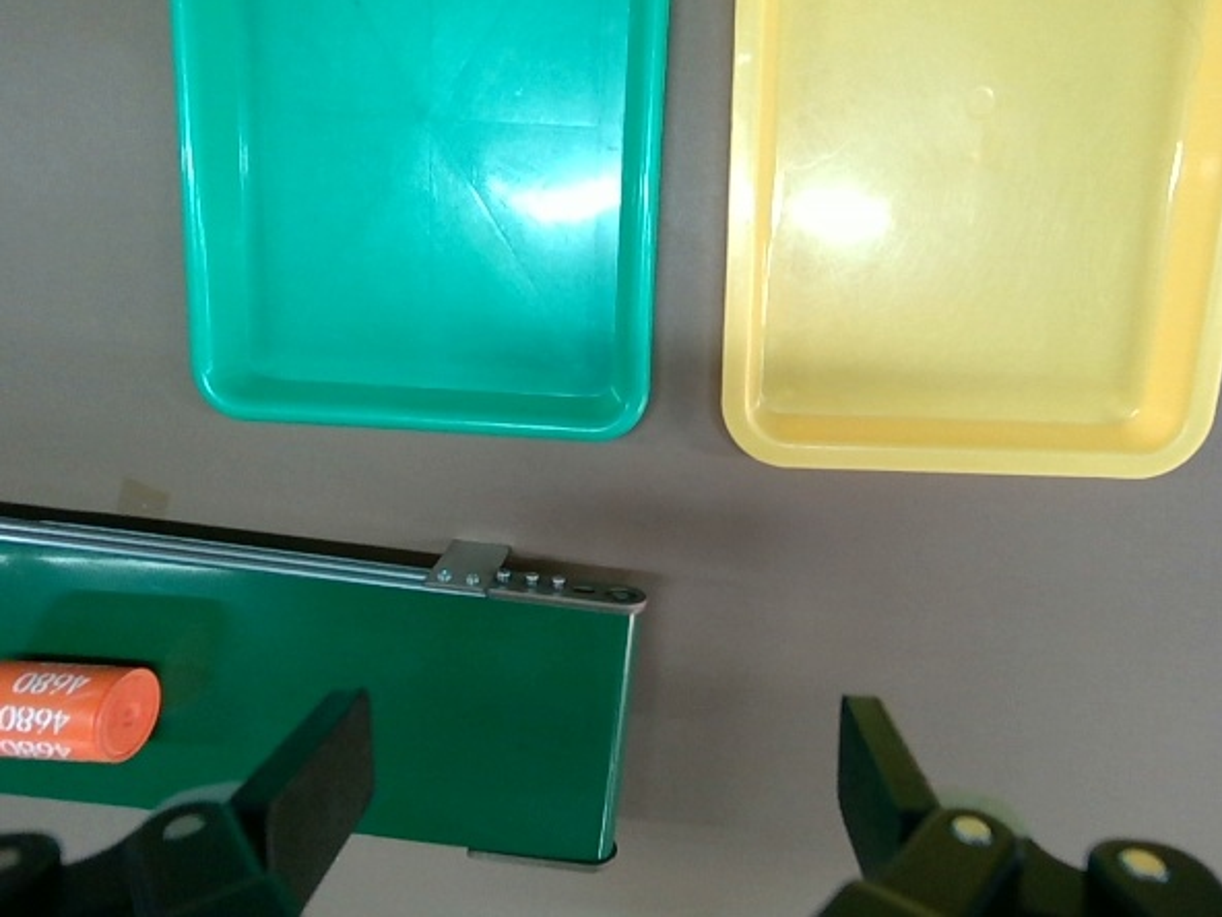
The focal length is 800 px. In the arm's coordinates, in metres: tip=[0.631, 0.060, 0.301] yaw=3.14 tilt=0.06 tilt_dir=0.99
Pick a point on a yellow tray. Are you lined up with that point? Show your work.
Yellow tray: pixel (991, 195)
Going straight down, the gripper lands at: (657, 442)
Gap right in the picture ≈ 0.183 m
Gap up in the picture ≈ 0.135 m
Picture right, in the arm's axes = (cos(yaw), sin(yaw)) = (cos(3.14), sin(3.14)) = (-1.000, 0.002)
Picture up, in the arm's axes = (-sin(yaw), cos(yaw)) = (-0.002, -1.000)
Move = gap right * picture right + gap up * picture up = 0.183 * (-1.000, 0.002) + 0.135 * (-0.002, -1.000) = (-0.183, -0.135) m
Target = tip + move = (0.631, 0.060) + (-0.183, -0.135) = (0.448, -0.075) m
Length of the move = sqrt((-0.183)^2 + (-0.135)^2) = 0.227 m
Lined up (within 0.02 m)? 0.227 >= 0.02, so no
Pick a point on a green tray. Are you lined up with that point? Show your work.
Green tray: pixel (424, 174)
Going straight down, the gripper lands at: (657, 442)
Gap right in the picture ≈ -0.126 m
Gap up in the picture ≈ 0.152 m
Picture right, in the arm's axes = (cos(yaw), sin(yaw)) = (cos(3.14), sin(3.14)) = (-1.000, 0.002)
Picture up, in the arm's axes = (-sin(yaw), cos(yaw)) = (-0.002, -1.000)
Move = gap right * picture right + gap up * picture up = -0.126 * (-1.000, 0.002) + 0.152 * (-0.002, -1.000) = (0.126, -0.152) m
Target = tip + move = (0.631, 0.060) + (0.126, -0.152) = (0.757, -0.092) m
Length of the move = sqrt(0.126^2 + (-0.152)^2) = 0.197 m
Lined up (within 0.02 m)? 0.197 >= 0.02, so no
